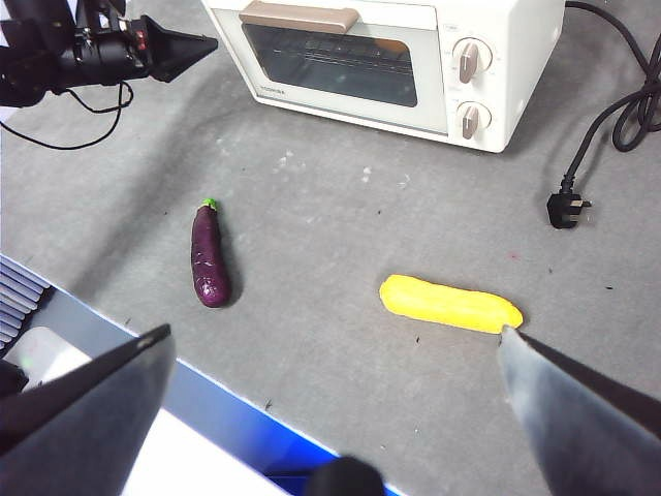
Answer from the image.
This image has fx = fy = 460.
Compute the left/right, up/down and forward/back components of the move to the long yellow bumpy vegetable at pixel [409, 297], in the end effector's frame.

The gripper should go 6.9 centimeters to the right, 13.5 centimeters down and 28.4 centimeters forward.

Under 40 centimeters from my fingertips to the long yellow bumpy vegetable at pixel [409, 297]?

yes

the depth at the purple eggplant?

About 51.6 centimeters.

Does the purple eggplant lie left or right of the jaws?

The answer is left.

